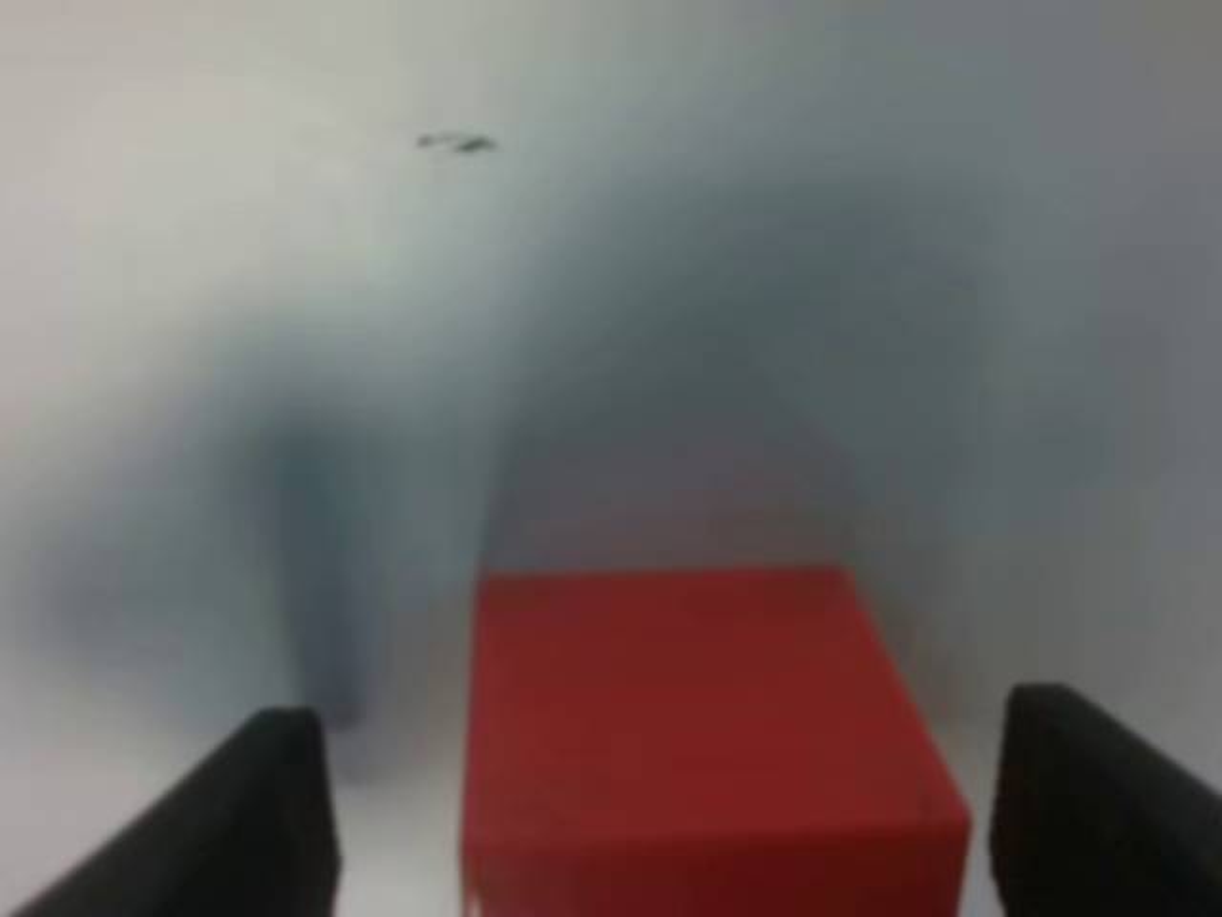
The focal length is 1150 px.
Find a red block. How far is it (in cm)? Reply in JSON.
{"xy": [701, 744], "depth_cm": 10.4}
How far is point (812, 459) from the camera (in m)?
0.13
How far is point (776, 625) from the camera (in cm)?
12.3
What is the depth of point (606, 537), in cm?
13.0
